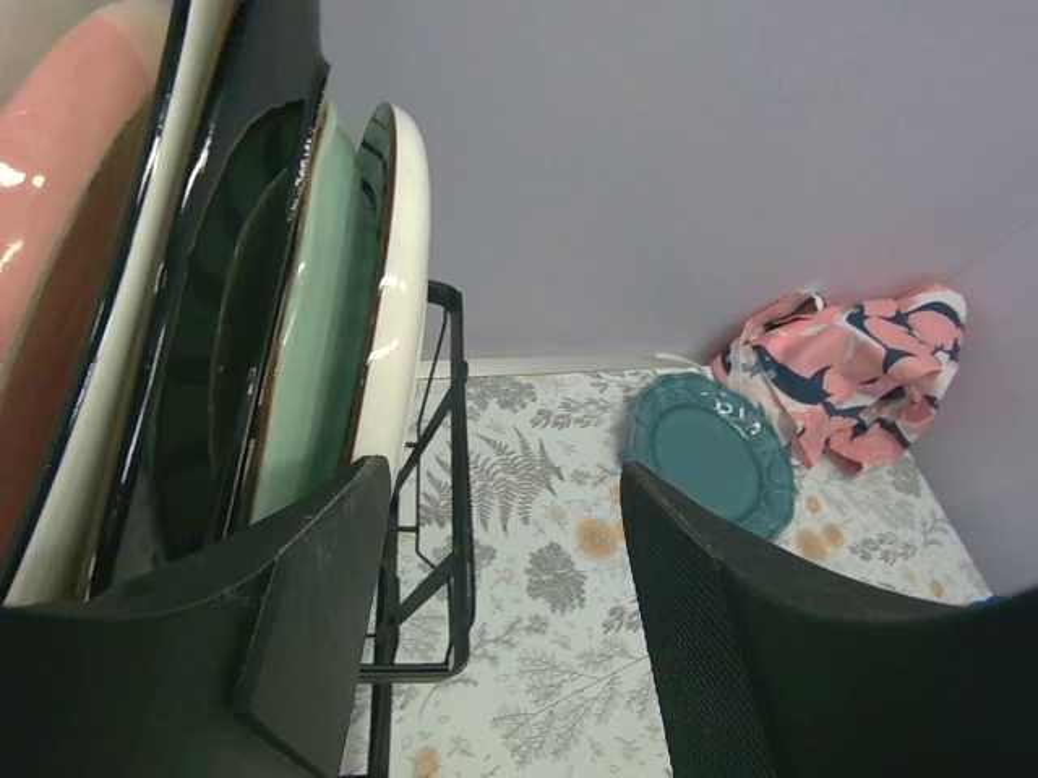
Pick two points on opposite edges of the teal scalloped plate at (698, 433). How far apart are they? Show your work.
Real size ≈ 19.8 cm
Opposite edges: (638, 399), (794, 495)
Size in pixels = √((794 − 638)² + (495 − 399)²) = 183 px
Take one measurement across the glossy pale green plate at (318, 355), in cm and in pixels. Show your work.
Real size ≈ 2.2 cm
Opposite edges: (282, 311), (371, 329)
Size in pixels = √((371 − 282)² + (329 − 311)²) = 91 px
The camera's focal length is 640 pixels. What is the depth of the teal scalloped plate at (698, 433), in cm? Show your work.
Distance = focal length × real size ÷ size in pixels = 640 × 19.8 ÷ 183 = 69.2 cm
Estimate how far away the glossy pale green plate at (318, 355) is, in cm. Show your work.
Distance = focal length × real size ÷ size in pixels = 640 × 2.2 ÷ 91 = 15.5 cm
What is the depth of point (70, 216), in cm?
11.7
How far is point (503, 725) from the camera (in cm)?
48.1
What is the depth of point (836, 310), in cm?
74.2
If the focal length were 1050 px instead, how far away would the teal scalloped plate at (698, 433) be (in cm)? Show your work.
Distance = focal length × real size ÷ size in pixels = 1050 × 19.8 ÷ 183 = 113.6 cm
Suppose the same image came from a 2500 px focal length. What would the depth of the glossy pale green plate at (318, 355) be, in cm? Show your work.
Distance = focal length × real size ÷ size in pixels = 2500 × 2.2 ÷ 91 = 60.4 cm
